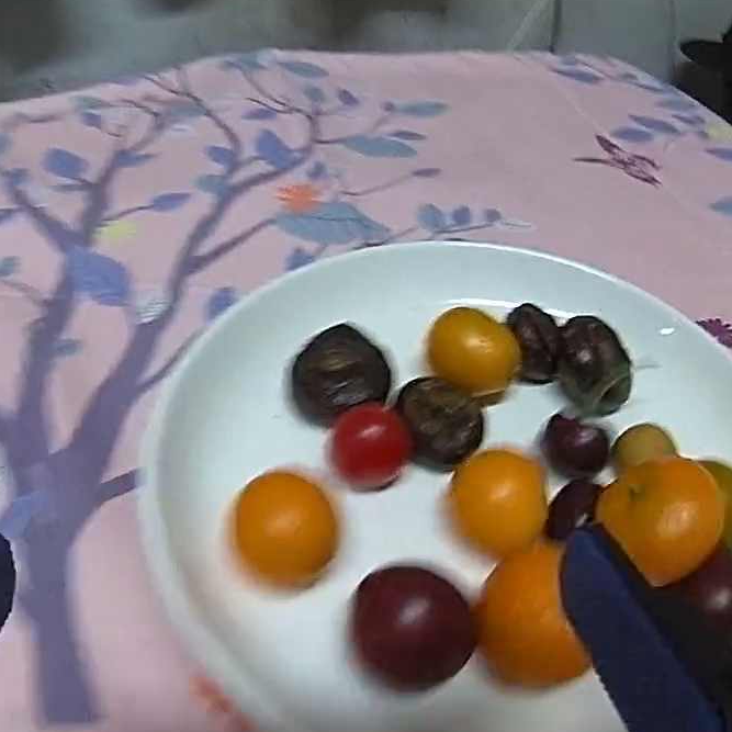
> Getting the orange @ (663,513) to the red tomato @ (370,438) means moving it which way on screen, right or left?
left
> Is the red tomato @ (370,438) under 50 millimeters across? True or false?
true
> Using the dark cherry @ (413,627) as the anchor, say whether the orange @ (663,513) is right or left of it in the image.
right
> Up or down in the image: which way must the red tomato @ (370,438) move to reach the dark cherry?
down
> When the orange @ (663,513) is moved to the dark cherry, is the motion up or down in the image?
down
